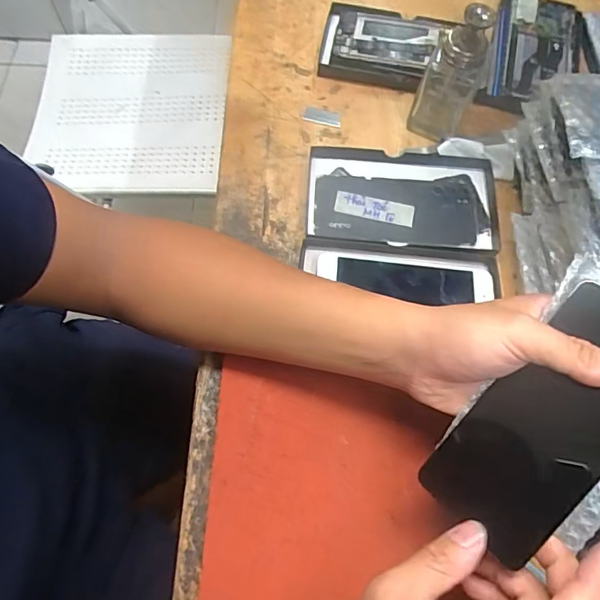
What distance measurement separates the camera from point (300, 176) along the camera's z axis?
47.8cm

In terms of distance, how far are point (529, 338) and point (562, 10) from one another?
1.591 ft

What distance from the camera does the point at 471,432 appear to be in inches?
24.96

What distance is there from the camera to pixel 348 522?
0.354 m

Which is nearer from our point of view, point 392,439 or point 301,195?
point 392,439

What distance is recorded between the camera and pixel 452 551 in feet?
0.880

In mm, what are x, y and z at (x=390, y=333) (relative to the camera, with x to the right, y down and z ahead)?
(59, 21, 317)

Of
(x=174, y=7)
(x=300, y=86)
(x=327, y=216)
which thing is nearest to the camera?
(x=327, y=216)

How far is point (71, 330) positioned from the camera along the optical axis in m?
0.600

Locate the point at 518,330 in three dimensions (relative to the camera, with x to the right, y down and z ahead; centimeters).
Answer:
(12.3, 1.7, 27.5)

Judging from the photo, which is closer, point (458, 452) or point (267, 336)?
point (267, 336)

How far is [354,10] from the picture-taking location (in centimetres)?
54.8

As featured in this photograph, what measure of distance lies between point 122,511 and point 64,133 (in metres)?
0.609

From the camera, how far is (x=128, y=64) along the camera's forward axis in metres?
0.889

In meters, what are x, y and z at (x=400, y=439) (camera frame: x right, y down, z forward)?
(0.078, 0.107, 0.378)

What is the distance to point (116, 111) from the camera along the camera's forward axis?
85.5 cm

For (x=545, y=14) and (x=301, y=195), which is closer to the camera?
(x=301, y=195)

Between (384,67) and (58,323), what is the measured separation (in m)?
0.468

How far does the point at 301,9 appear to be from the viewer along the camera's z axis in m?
0.575

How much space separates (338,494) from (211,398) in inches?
4.76

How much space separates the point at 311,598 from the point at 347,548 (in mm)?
40

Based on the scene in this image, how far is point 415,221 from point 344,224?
6.8cm

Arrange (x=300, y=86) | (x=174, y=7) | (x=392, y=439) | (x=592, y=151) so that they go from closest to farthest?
(x=592, y=151), (x=392, y=439), (x=300, y=86), (x=174, y=7)
